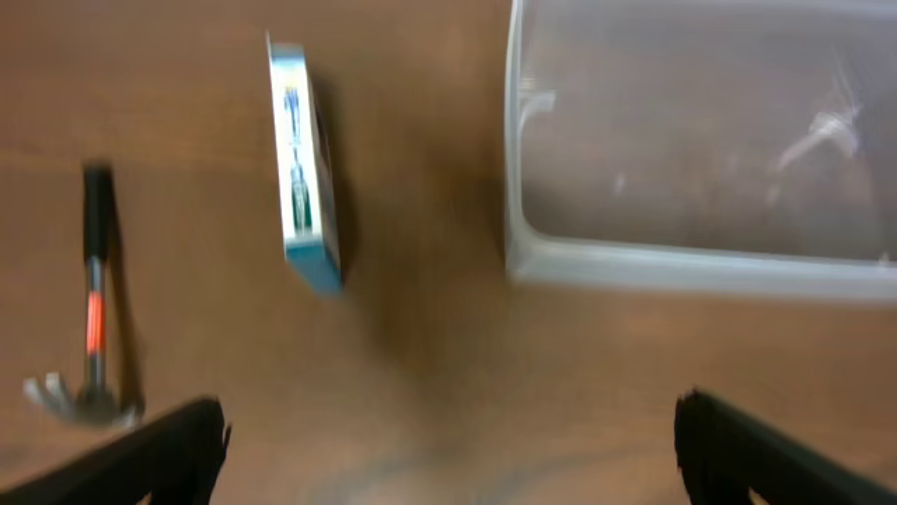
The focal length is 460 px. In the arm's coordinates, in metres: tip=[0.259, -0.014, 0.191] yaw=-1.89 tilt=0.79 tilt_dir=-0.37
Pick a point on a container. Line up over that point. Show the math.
Container: pixel (702, 110)
Spot straight below the gripper: (432, 412)
Gap right in the image: about 0.216 m
Gap up in the image: about 0.233 m
Image right, in the arm's axes = (cos(yaw), sin(yaw)) = (cos(-1.89), sin(-1.89)) = (-0.314, -0.949)
Image up, in the arm's axes = (-sin(yaw), cos(yaw)) = (0.949, -0.314)
Move = gap right * image right + gap up * image up = 0.216 * (-0.314, -0.949) + 0.233 * (0.949, -0.314) = (0.153, -0.278) m
Target = tip + move = (0.259, -0.014) + (0.153, -0.278) = (0.412, -0.292) m
Length of the move = sqrt(0.153^2 + (-0.278)^2) = 0.317 m
Lined up already (within 0.02 m)? 0.317 >= 0.02, so no
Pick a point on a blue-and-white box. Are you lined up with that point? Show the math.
Blue-and-white box: pixel (303, 170)
Spot straight below the gripper: (432, 412)
Gap right in the image: about -0.075 m
Gap up in the image: about 0.126 m
Image right, in the arm's axes = (cos(yaw), sin(yaw)) = (cos(-1.89), sin(-1.89)) = (-0.314, -0.949)
Image up, in the arm's axes = (-sin(yaw), cos(yaw)) = (0.949, -0.314)
Move = gap right * image right + gap up * image up = -0.075 * (-0.314, -0.949) + 0.126 * (0.949, -0.314) = (0.143, 0.032) m
Target = tip + move = (0.259, -0.014) + (0.143, 0.032) = (0.402, 0.018) m
Length of the move = sqrt(0.143^2 + 0.032^2) = 0.147 m
Lined up (within 0.02 m)? 0.147 >= 0.02, so no
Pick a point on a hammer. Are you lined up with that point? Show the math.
Hammer: pixel (91, 408)
Spot straight below the gripper: (432, 412)
Gap right in the image: about -0.186 m
Gap up in the image: about 0.000 m
Image right, in the arm's axes = (cos(yaw), sin(yaw)) = (cos(-1.89), sin(-1.89)) = (-0.314, -0.949)
Image up, in the arm's axes = (-sin(yaw), cos(yaw)) = (0.949, -0.314)
Move = gap right * image right + gap up * image up = -0.186 * (-0.314, -0.949) + 0.000 * (0.949, -0.314) = (0.058, 0.177) m
Target = tip + move = (0.259, -0.014) + (0.058, 0.177) = (0.317, 0.163) m
Length of the move = sqrt(0.058^2 + 0.177^2) = 0.186 m
Lined up (within 0.02 m)? 0.186 >= 0.02, so no
